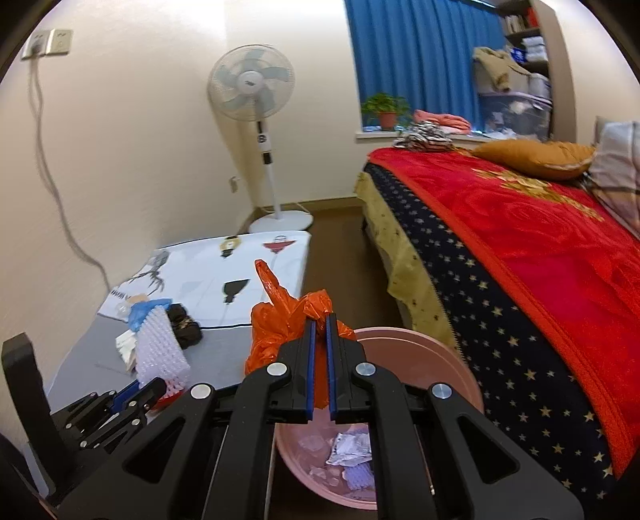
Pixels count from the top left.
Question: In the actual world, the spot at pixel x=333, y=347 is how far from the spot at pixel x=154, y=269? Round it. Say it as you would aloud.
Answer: twenty-six inches

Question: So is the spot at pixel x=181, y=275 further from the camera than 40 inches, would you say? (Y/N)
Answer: N

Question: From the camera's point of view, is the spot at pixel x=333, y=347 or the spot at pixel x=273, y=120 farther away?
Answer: the spot at pixel x=273, y=120

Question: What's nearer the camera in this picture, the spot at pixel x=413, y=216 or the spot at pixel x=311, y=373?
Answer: the spot at pixel x=311, y=373

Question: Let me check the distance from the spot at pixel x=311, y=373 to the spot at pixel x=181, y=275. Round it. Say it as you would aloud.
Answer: twenty-two inches

